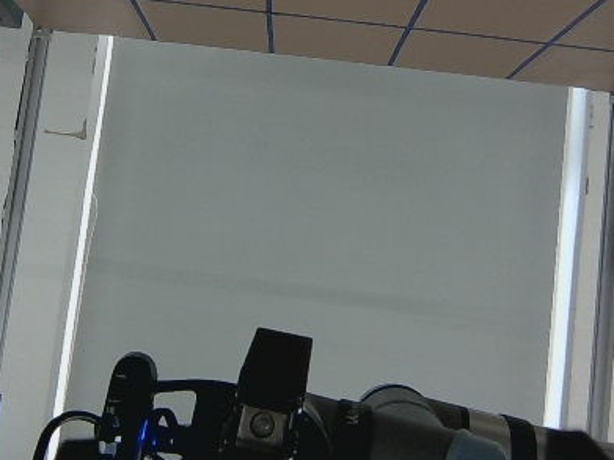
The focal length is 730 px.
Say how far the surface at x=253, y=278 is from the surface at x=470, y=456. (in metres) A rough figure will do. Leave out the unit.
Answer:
2.1
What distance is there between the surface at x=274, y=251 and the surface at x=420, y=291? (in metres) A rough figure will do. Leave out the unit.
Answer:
0.5
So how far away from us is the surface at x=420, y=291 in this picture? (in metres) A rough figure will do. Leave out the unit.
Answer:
2.5
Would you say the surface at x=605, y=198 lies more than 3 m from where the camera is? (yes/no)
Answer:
no
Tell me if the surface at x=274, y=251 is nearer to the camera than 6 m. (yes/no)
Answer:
yes
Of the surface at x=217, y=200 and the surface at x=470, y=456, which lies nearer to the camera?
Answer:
surface at x=470, y=456
